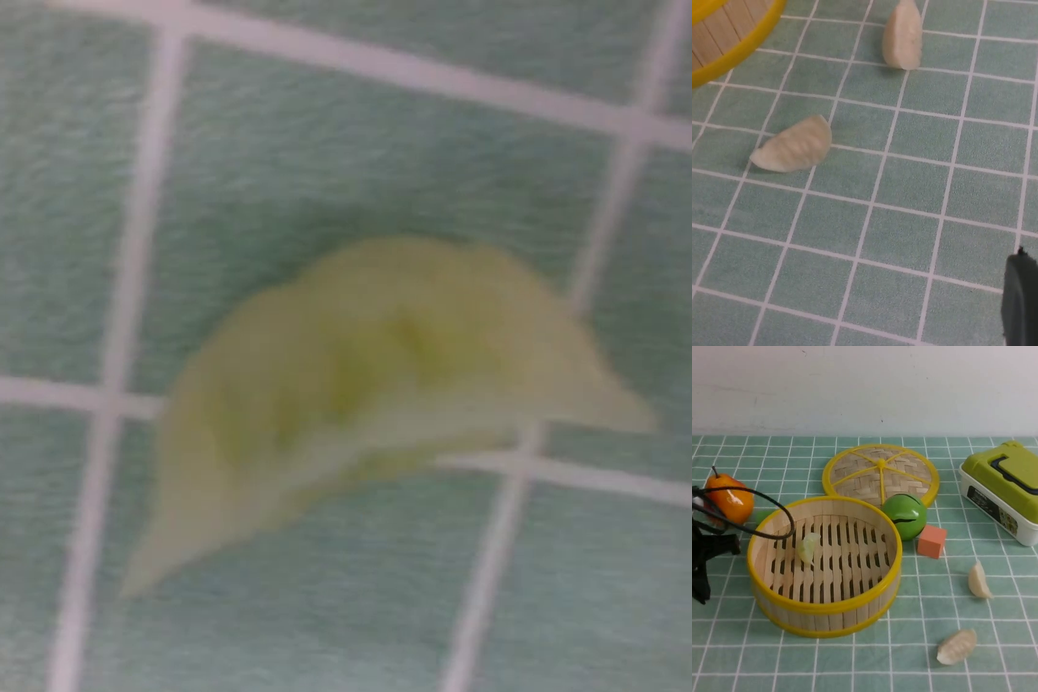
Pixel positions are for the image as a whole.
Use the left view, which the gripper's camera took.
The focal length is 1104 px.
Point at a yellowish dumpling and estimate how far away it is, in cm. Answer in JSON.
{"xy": [374, 379], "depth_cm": 12.9}
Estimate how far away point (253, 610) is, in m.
0.142
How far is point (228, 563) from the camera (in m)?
0.139
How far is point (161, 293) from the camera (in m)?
0.125
